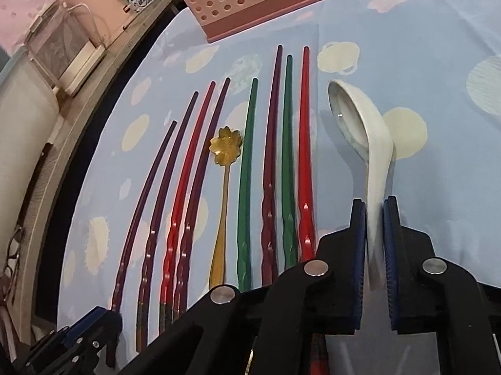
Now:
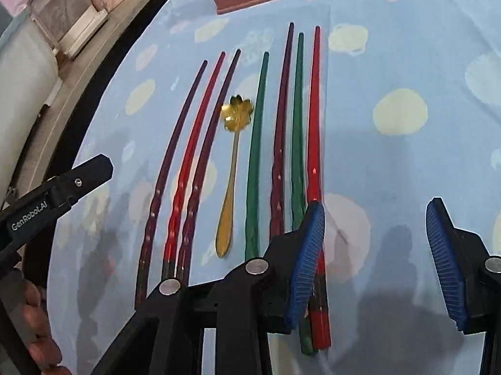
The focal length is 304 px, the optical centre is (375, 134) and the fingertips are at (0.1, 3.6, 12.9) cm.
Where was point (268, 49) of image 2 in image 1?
[257, 75]
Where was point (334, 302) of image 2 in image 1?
[334, 350]
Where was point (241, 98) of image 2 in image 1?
[229, 130]
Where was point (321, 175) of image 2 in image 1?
[313, 209]
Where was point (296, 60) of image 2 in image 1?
[285, 85]
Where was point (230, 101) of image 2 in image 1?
[218, 133]
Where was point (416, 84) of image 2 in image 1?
[413, 100]
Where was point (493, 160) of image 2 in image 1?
out of view
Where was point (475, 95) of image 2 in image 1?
[479, 106]
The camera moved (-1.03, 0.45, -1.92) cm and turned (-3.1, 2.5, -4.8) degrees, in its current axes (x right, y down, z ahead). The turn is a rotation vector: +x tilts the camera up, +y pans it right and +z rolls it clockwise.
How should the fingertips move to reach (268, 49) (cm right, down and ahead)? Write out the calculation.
Match in image 1: (257, 75)
Lens distortion: small
Without the rotation = (257, 75) rotated by (3.1, -2.5, 4.8) degrees = (246, 46)
Shift in x = 246 - 268 = -22 px
Pixels from centre = 246 - 375 = -129 px
Depth = (focal length * move right - pixels from centre * move ahead) / shift = (304 * (-1.03) - (-129) * (-1.92)) / (-22) = (-313.12 - 247.68) / (-22) = -560.8 / (-22) = 25.5 cm
Right of the camera: about -9.7 cm
Down from the camera: about -7.6 cm
Offset = (right, down, depth) - fingertips = (-9.7, -7.6, 25.5) - (0.1, 3.6, 12.9) = (-9.8, -11.2, 12.6) cm
Between the fingers? no
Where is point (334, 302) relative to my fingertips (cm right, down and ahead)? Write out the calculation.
Match in image 1: (334, 350)
Lens distortion: too large to triangulate
Depth by eye: about 13.1 cm
Right of the camera: about -2.0 cm
Down from the camera: about 8.3 cm
Offset = (right, down, depth) - fingertips = (-2.0, 8.3, 13.1) - (0.1, 3.6, 12.9) = (-2.1, 4.7, 0.2) cm
Between the fingers? no
